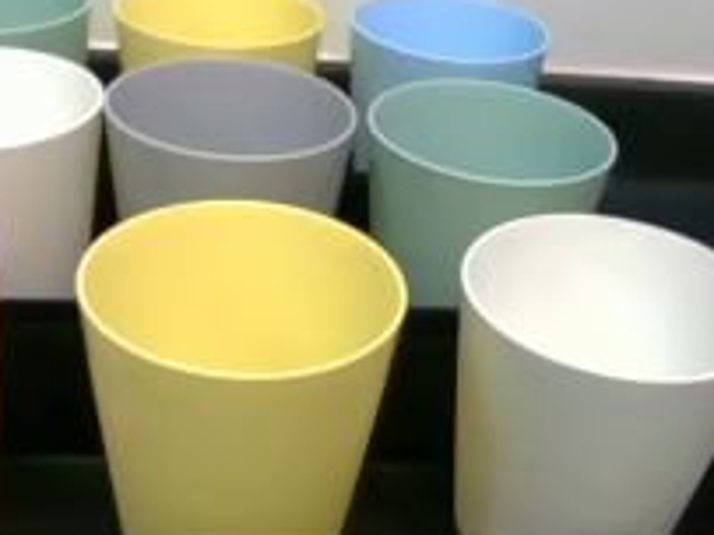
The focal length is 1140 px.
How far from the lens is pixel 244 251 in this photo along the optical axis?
0.305m

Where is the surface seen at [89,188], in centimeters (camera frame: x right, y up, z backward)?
(-8.6, 2.5, -37.0)

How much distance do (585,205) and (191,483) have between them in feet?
0.564

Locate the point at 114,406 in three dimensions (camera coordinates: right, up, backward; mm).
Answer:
(-54, -31, -255)

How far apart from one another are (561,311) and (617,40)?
28.1cm

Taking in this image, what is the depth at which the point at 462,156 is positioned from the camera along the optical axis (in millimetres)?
411

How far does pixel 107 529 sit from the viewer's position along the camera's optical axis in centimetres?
32.1

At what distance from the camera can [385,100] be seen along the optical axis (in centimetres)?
39.3

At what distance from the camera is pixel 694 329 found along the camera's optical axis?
1.033 feet

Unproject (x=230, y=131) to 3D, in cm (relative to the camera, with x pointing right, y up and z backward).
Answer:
(-4.3, 4.6, -39.5)

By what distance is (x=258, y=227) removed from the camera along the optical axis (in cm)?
30.5

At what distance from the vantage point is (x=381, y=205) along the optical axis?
1.228 ft

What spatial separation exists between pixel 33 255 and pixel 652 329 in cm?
18.8

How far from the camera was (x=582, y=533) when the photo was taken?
0.946 ft

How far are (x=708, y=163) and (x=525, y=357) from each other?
35.0 centimetres

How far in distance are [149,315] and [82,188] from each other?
84mm

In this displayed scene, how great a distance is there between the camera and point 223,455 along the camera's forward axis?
0.823 ft
